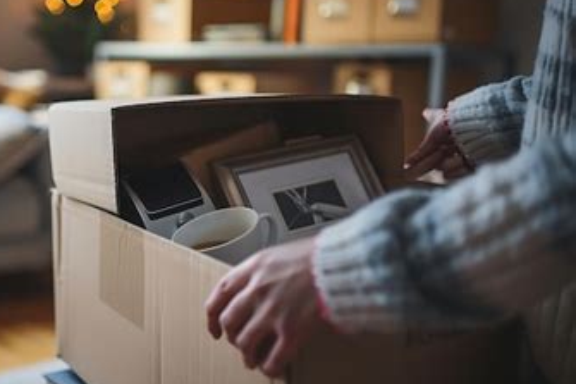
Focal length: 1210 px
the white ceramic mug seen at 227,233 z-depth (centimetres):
146.9
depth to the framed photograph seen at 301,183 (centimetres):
157.7
